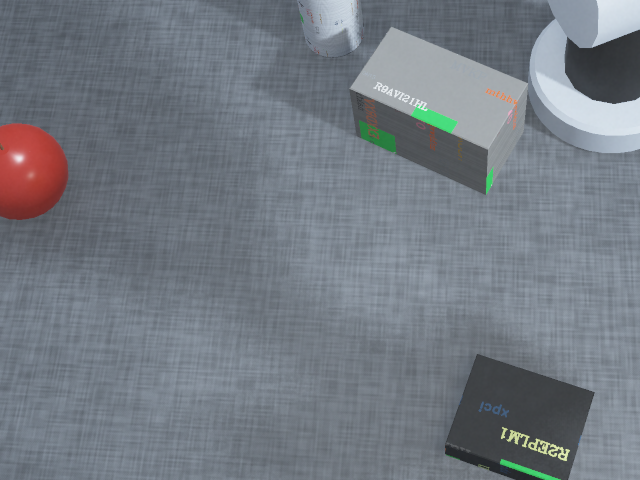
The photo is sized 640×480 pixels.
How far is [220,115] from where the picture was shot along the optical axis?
95.7cm

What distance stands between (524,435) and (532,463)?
0.020m

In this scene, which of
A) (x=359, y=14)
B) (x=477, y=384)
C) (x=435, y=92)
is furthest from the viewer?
(x=359, y=14)

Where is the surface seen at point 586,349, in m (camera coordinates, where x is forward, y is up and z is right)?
(0.827, -0.082, 0.201)

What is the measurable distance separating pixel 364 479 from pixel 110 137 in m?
0.376

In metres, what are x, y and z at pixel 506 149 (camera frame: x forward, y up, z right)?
(0.886, 0.073, 0.150)

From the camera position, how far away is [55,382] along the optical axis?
86.4 cm

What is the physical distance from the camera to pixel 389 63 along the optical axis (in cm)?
87.3

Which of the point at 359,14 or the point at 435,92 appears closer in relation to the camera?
the point at 435,92

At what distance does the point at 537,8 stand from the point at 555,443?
0.402 m

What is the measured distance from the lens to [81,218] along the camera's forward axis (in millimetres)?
927

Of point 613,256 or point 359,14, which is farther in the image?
point 359,14

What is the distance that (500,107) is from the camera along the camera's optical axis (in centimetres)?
84.3

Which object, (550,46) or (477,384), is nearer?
(477,384)

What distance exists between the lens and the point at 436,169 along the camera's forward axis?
903 mm

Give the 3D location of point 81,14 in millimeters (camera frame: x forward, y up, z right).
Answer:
(1025, 210, -223)

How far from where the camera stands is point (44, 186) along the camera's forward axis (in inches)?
34.85

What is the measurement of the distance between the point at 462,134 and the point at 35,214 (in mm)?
354

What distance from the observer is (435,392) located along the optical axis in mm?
825

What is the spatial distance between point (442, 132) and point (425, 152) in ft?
0.150

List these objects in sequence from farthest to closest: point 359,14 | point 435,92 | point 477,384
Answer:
point 359,14, point 435,92, point 477,384

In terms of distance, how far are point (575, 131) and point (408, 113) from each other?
14.0 centimetres

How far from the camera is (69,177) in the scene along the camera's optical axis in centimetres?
94.7
